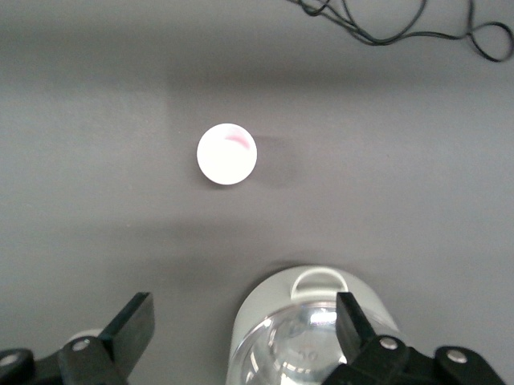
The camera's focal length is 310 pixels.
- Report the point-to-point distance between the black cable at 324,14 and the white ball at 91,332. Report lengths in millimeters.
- About 629 mm.
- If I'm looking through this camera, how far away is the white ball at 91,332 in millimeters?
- About 518 mm.
